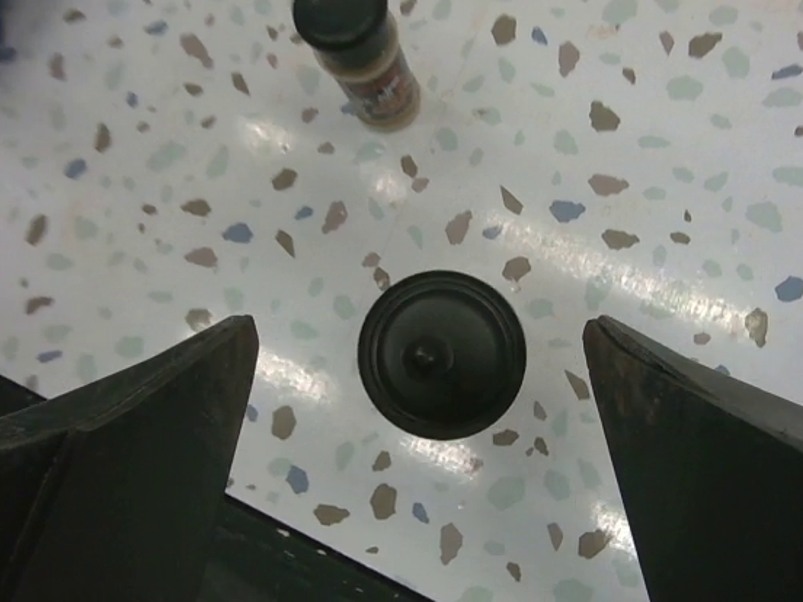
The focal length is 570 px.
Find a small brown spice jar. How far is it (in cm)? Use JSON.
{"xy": [342, 16], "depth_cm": 23.2}
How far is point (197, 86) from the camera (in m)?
0.356
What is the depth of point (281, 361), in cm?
32.6
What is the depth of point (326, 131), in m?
0.340
